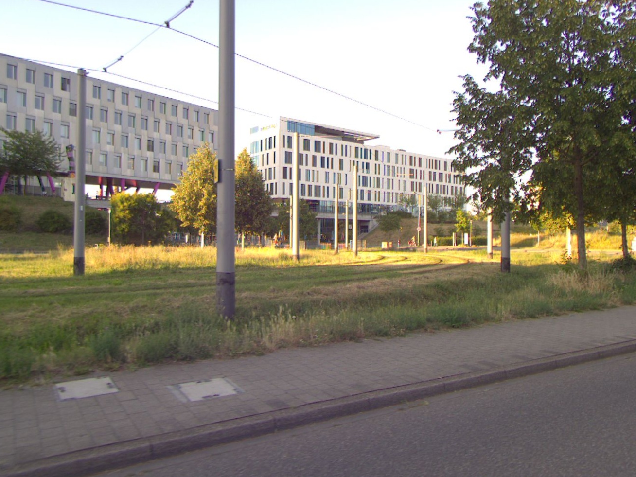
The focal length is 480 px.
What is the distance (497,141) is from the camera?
546 inches

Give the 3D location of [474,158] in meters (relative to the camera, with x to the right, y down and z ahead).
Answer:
(4.28, -2.12, 13.53)

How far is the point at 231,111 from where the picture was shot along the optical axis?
826 cm

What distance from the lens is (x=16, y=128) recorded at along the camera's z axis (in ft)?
195

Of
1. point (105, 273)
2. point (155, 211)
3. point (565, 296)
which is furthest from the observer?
point (155, 211)

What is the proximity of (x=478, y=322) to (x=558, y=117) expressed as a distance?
5.15 meters

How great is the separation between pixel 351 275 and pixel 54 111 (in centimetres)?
7751

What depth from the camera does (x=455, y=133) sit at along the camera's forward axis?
44.2 feet

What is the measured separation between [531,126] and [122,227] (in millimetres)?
49144

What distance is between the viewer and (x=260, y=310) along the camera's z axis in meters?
8.62

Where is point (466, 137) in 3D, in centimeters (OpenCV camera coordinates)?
(398, -264, 1329)

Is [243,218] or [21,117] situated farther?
[21,117]

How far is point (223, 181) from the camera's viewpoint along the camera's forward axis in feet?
26.7

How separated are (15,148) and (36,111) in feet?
55.9

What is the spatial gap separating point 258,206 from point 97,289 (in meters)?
39.4

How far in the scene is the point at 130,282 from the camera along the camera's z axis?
10.9 m

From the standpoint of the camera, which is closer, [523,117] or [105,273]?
[523,117]

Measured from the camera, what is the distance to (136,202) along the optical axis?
174ft

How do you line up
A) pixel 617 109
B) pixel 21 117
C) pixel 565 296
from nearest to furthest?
pixel 565 296
pixel 617 109
pixel 21 117

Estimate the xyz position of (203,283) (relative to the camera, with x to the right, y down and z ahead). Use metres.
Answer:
(-2.55, 0.96, 10.48)

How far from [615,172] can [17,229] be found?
53.6 m

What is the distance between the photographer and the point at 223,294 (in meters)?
8.21
